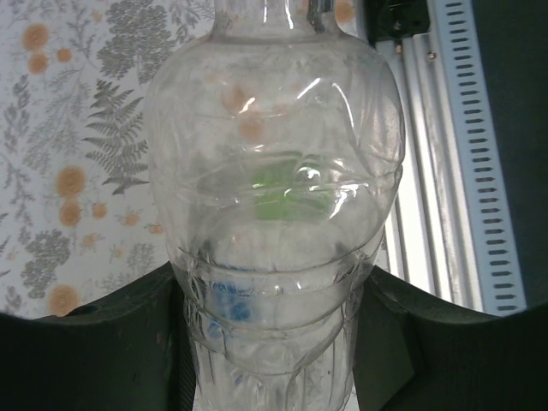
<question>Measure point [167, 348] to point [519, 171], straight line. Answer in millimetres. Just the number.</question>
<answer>401</answer>
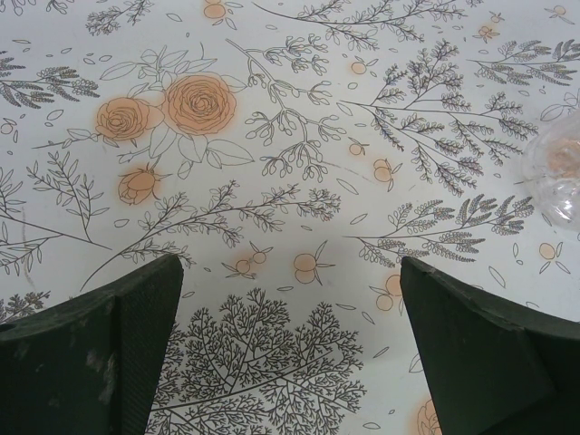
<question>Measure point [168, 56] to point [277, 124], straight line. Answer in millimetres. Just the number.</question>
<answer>75</answer>
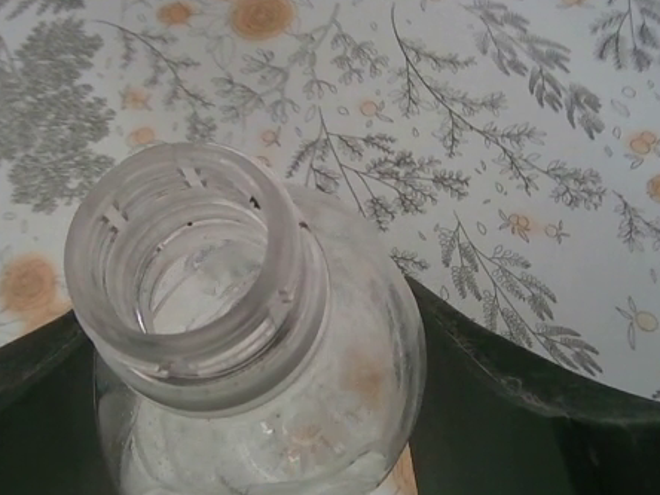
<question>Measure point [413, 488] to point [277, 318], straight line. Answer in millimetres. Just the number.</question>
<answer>165</answer>
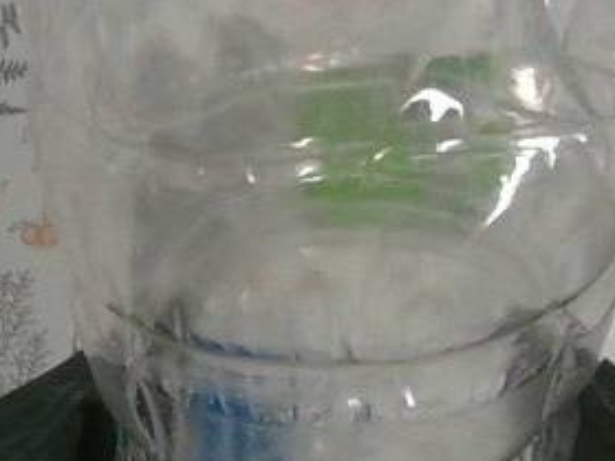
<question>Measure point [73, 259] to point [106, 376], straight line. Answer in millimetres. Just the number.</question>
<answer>279</answer>
